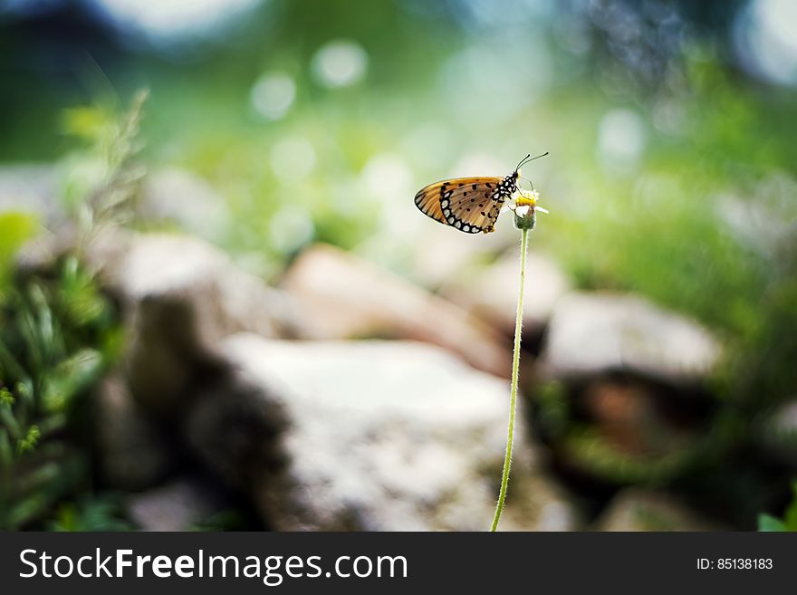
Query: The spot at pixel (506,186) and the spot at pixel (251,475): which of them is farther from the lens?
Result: the spot at pixel (251,475)
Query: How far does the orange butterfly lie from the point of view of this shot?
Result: about 32.2 cm
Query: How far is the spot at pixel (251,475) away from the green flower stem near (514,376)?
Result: about 22.5 cm
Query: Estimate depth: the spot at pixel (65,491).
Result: about 48.2 cm
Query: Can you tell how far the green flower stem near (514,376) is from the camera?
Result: about 29.9 cm
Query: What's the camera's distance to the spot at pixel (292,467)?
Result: about 46.9 cm
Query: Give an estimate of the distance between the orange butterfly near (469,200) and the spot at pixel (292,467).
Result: about 20.3 cm
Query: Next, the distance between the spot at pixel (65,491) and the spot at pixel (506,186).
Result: about 29.6 cm
